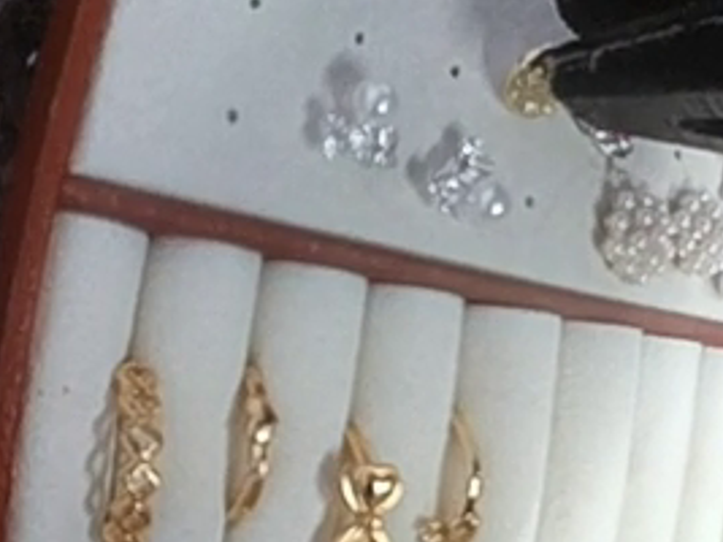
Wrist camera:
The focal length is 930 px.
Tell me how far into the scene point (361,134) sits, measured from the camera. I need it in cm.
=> 11.1 centimeters.
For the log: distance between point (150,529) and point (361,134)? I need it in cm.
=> 5.2 centimeters.
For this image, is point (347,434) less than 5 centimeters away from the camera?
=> Nope.
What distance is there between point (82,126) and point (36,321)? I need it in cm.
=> 2.1 centimeters.
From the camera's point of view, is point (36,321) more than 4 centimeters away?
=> Yep.
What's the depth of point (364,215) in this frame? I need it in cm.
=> 11.1 centimeters.
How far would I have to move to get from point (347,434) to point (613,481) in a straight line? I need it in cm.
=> 4.4 centimeters.
